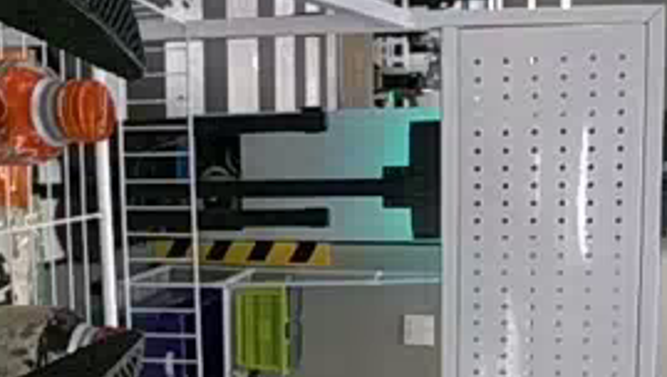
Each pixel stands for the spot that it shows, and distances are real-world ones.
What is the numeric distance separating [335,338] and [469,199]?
1866mm

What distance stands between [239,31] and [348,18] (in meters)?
0.107

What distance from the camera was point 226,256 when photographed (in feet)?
7.510

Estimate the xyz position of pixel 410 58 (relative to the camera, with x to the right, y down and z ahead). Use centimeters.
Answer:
(105.2, -176.6, 730.8)

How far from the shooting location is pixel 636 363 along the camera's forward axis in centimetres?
47.3

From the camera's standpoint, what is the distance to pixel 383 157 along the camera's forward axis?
2257 mm

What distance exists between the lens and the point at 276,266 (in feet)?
7.370

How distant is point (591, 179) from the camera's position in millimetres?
469

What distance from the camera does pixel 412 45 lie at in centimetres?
728.9

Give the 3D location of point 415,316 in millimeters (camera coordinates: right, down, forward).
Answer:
(336, 522, 2168)

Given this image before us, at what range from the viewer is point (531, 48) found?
1.548 feet

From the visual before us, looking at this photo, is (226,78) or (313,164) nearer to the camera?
(313,164)

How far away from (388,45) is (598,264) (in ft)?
23.611

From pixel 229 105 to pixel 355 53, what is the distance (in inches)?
140.93

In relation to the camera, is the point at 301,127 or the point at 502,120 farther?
the point at 301,127

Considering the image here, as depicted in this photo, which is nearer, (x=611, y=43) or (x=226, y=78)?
(x=611, y=43)

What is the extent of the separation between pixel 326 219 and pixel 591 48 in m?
1.327

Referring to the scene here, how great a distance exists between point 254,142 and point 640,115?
202.9 centimetres

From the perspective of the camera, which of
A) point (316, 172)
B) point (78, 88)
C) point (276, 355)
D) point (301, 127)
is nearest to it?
point (78, 88)

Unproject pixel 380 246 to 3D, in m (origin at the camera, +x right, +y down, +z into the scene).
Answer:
(0.198, 0.243, 2.226)

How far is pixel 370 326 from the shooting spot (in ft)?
7.252

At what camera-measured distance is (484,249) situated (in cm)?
49.0

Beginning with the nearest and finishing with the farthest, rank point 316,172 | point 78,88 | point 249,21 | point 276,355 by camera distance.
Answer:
point 78,88
point 249,21
point 276,355
point 316,172
